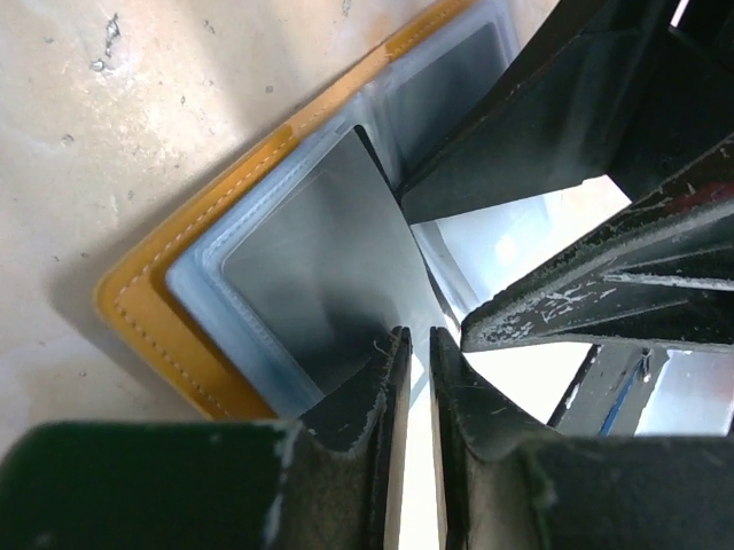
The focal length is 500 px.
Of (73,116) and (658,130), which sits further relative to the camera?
(658,130)

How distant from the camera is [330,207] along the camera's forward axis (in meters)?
0.130

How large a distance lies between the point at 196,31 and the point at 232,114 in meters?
0.017

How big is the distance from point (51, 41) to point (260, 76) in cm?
4.1

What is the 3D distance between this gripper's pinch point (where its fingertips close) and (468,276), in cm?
4.1

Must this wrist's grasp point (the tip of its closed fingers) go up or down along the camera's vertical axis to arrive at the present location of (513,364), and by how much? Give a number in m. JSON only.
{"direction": "down", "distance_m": 0.023}

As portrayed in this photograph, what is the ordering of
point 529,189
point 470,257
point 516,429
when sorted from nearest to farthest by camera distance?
1. point 516,429
2. point 529,189
3. point 470,257

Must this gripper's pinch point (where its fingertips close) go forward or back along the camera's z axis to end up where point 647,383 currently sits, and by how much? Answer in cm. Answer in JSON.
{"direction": "forward", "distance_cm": 22.0}

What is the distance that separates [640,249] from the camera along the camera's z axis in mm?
104

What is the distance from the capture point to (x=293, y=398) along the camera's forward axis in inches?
5.17

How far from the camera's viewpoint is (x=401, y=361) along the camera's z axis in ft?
0.403

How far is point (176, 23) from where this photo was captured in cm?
10.3

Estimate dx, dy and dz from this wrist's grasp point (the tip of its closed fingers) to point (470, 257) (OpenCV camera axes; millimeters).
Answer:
(23, -26, 29)

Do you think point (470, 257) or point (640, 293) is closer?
point (640, 293)

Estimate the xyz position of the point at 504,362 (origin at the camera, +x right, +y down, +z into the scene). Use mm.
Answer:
(62, 40, 219)

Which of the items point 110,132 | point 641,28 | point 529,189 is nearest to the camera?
point 110,132

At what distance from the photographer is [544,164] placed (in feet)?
0.475

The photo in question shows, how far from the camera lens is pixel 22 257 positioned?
0.092 m

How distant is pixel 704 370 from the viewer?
0.551 m

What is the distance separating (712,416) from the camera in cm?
63.4

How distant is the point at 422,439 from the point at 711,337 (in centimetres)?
10.2

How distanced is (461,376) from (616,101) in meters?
0.093

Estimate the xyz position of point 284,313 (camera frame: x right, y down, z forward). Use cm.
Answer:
(-2.0, 1.0, 12.6)

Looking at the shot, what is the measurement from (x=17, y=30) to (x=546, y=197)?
0.191 meters

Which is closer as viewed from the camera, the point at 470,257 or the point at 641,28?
the point at 641,28

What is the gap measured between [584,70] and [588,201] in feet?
0.472

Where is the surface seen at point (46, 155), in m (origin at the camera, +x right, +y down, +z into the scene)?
(-0.056, -0.021, 0.092)
